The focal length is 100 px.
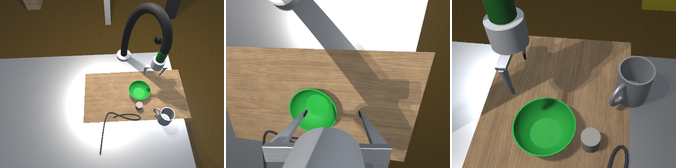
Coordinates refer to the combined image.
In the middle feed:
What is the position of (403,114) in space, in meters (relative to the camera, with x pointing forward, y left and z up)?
(0.262, -0.167, -0.080)

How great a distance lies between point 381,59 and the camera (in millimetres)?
234

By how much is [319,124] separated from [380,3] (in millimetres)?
313

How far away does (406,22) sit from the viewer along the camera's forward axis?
0.684 ft

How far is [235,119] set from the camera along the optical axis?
14.04 inches

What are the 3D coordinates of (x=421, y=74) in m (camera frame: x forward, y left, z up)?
(0.230, -0.188, 0.020)

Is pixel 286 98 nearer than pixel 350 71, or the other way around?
pixel 350 71

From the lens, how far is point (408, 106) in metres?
0.254

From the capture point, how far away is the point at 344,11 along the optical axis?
0.221 meters

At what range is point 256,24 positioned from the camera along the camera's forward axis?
0.257 meters

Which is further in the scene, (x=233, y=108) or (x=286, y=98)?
(x=233, y=108)

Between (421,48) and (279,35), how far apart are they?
89.7 centimetres

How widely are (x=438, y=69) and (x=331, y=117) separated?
929 mm

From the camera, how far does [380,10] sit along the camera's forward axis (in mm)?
210

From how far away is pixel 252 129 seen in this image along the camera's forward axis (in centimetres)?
35.8

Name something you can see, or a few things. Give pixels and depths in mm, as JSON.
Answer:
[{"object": "bowl", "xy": [315, 107], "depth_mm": 291}]

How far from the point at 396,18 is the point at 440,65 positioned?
2.751 feet

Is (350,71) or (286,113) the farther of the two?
(286,113)
